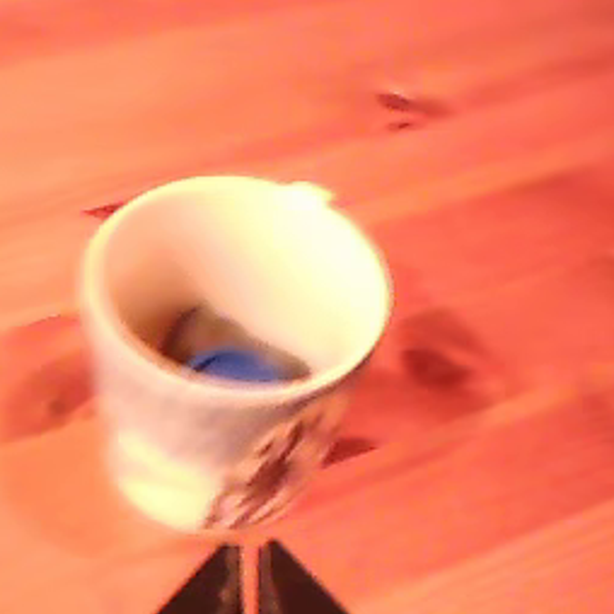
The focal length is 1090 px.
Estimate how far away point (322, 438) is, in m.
0.310
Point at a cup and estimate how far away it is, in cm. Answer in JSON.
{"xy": [209, 453], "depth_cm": 29.4}
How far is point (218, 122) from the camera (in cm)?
46.5
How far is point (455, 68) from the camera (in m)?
0.505
